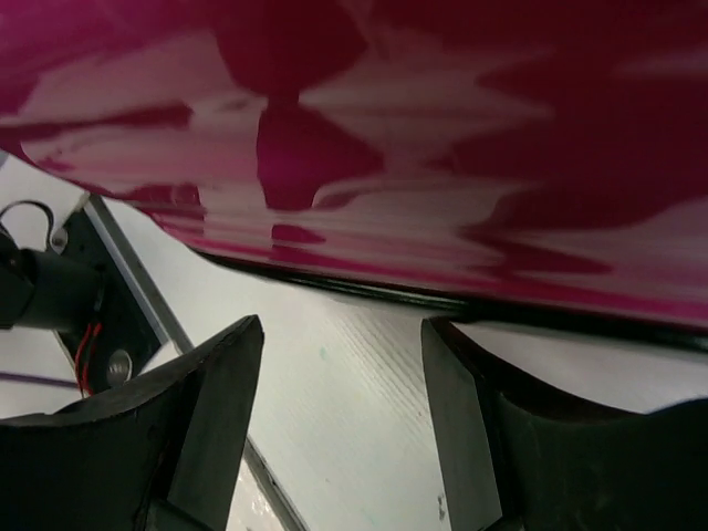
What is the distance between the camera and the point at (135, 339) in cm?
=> 34.6
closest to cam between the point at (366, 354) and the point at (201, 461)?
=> point at (201, 461)
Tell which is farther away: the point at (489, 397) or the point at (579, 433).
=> point at (489, 397)
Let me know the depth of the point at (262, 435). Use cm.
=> 27.1
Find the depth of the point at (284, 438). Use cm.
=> 26.4
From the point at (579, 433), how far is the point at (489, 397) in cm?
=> 3.6
